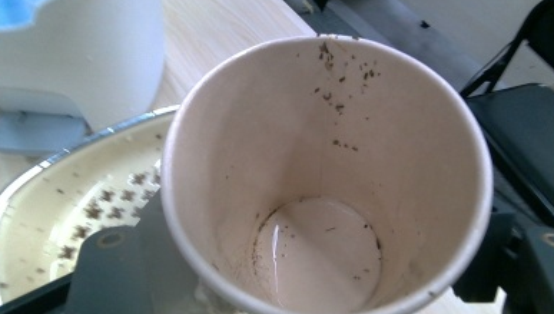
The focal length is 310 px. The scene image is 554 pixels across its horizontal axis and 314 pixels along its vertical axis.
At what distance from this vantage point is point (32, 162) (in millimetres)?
287

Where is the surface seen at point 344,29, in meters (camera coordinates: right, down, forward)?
(0.365, -0.690, 1.671)

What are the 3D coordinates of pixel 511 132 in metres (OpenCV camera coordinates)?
(0.607, -0.063, 0.785)

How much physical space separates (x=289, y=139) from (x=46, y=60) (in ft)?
0.667

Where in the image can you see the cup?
(324,185)

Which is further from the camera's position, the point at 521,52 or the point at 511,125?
the point at 521,52

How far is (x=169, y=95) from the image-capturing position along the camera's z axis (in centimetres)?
36.0

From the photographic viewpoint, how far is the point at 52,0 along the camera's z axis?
0.590 feet

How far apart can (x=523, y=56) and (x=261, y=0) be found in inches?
44.94

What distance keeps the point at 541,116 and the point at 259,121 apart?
1.046 m

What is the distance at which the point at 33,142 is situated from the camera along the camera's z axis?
266 mm

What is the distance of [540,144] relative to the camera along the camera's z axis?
2.554 ft

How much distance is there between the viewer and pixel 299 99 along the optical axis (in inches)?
4.09

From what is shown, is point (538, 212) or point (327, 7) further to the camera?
point (327, 7)

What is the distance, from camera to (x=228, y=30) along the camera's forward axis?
17.52 inches

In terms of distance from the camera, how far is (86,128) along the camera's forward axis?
28.7 cm

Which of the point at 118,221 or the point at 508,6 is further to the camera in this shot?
the point at 508,6

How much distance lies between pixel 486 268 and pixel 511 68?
1451 millimetres
